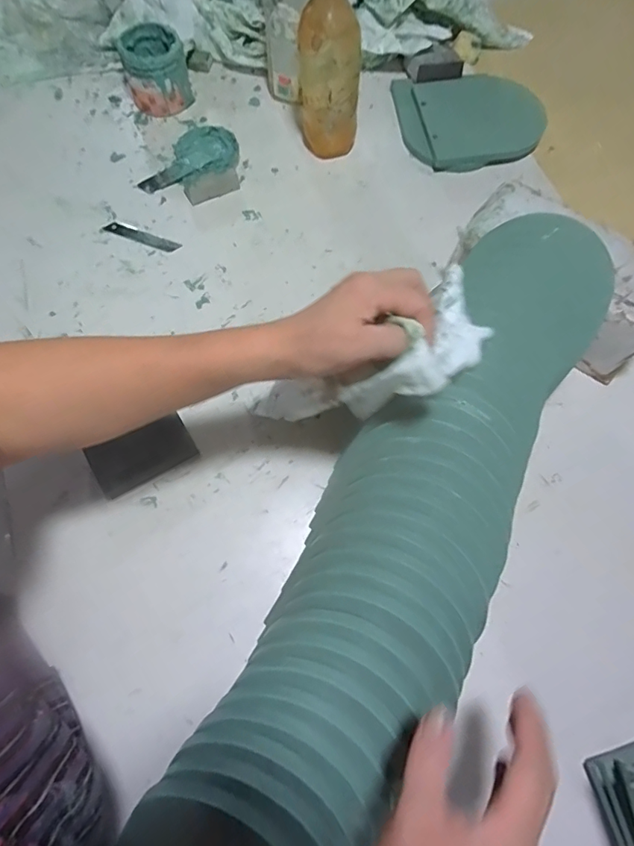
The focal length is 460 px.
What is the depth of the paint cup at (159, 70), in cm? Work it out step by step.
Edges: (143, 23), (169, 116)
Real size ≈ 13.3 cm
Apparent size = √((169 − 143)² + (116 − 23)²) = 97 px
Distance from the camera = focal length × real size / apparent size = 460 × 13.3 / 97 = 63.1 cm
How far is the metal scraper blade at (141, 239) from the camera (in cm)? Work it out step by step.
Edges: (106, 225), (178, 249)
Real size ≈ 9.6 cm
Apparent size = √((178 − 106)² + (249 − 225)²) = 76 px
Distance from the camera = focal length × real size / apparent size = 460 × 9.6 / 76 = 58.1 cm
